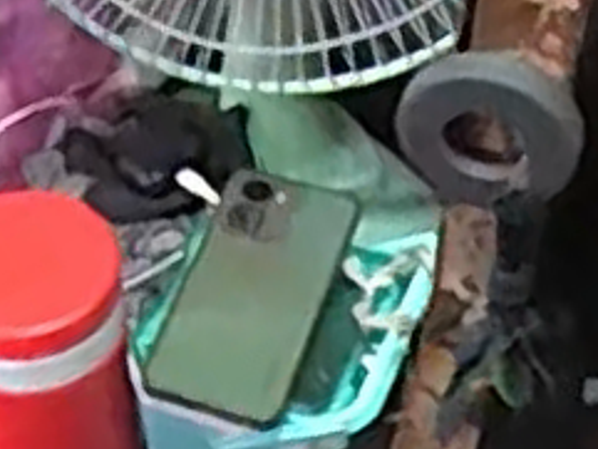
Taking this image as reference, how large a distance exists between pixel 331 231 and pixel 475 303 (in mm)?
189

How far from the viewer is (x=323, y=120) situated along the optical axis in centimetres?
104.6

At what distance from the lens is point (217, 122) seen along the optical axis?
103.5 centimetres

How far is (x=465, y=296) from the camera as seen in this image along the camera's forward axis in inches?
26.39

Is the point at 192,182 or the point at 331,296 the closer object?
the point at 331,296

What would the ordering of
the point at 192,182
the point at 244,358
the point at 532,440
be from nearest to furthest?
the point at 244,358 → the point at 192,182 → the point at 532,440

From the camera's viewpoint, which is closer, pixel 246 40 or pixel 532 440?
pixel 246 40

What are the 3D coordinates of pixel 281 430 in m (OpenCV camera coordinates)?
(-0.009, 0.107, 0.790)

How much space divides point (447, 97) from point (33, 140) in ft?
1.801

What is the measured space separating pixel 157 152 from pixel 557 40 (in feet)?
1.631

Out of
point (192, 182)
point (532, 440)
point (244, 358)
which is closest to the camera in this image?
point (244, 358)

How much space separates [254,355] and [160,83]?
0.407 metres

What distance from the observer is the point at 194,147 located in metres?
1.021

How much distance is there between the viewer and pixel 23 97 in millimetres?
1084

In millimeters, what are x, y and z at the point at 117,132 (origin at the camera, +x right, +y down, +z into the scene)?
(-129, -65, 1087)

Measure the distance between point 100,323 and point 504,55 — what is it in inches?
12.43

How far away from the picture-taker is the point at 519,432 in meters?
1.576

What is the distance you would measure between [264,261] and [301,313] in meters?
0.047

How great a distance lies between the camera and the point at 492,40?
1.867 ft

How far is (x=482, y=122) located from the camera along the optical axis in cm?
59.1

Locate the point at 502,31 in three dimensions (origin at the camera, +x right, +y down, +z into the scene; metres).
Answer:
(0.074, -0.070, 0.565)

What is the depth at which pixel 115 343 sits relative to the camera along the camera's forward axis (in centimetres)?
81.2
